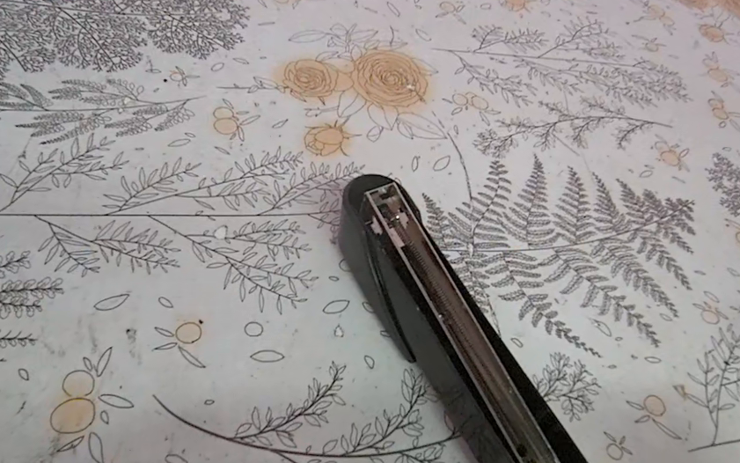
As far as I can tell, point (721, 404) is 229 millimeters from the camera.
Between point (467, 70) and point (101, 256), the distance is 204 millimeters.
In the real scene, point (721, 404) and point (202, 130) are separated by 243 millimeters, point to point.
The distance from the camera to point (295, 345) is 215 millimeters.
